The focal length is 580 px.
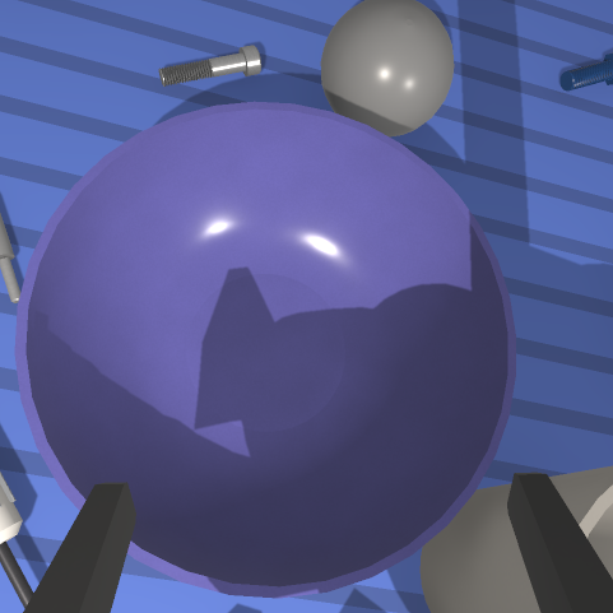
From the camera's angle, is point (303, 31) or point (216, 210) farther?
point (303, 31)

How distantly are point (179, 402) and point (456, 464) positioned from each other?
0.103 meters

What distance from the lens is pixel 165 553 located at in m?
0.166

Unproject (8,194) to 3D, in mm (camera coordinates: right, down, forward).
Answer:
(-119, -45, 233)

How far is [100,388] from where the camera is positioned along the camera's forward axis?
0.657ft

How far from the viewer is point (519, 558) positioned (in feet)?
0.484

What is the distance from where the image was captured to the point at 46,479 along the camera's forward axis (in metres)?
0.211

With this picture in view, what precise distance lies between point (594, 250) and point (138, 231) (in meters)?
0.211

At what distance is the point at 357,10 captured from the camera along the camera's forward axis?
22.9 cm

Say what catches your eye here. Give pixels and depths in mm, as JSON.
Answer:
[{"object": "bolt", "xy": [214, 66], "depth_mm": 254}, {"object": "ball", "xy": [388, 64], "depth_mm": 221}, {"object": "cup", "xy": [495, 577], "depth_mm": 157}, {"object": "bowl", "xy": [268, 347], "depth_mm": 233}]

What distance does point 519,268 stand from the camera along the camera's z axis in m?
0.268

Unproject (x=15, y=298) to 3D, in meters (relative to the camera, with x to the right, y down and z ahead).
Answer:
(-0.108, -0.003, 0.219)

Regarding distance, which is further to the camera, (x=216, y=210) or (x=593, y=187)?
(x=593, y=187)

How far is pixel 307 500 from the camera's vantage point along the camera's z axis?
0.208 meters

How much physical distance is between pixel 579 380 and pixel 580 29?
194mm

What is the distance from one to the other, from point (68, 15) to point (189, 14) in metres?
0.053

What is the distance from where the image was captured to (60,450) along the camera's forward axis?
168 mm
